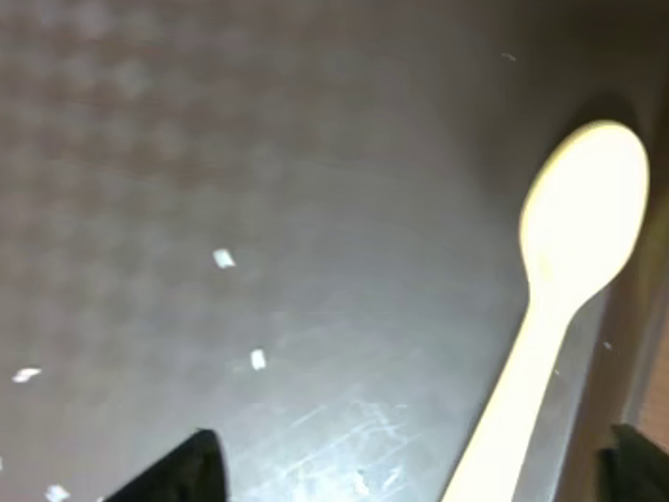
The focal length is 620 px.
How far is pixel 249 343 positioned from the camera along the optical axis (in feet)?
0.712

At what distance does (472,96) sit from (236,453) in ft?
0.481

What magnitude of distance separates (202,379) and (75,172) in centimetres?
8.6

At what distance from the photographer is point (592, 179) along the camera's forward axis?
17.5 cm

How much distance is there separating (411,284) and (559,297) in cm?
4.8

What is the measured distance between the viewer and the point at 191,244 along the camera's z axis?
8.63 inches

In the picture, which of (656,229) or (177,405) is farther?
(177,405)

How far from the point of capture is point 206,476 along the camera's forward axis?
9.0 cm

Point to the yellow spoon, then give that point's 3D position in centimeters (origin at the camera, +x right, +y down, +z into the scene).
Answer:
[550,326], at (6.6, 2.3, 18.3)

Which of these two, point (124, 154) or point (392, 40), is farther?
point (124, 154)

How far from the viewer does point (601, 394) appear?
188 mm

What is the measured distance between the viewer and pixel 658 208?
180 mm

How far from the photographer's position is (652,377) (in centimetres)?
18.6

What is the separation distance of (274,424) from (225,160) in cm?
9.2

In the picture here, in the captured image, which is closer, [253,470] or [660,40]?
[660,40]

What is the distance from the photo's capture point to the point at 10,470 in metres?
0.244

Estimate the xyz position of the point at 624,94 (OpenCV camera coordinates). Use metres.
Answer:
(0.089, -0.048, 0.181)

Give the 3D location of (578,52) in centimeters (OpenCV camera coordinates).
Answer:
(7.6, -6.2, 18.4)
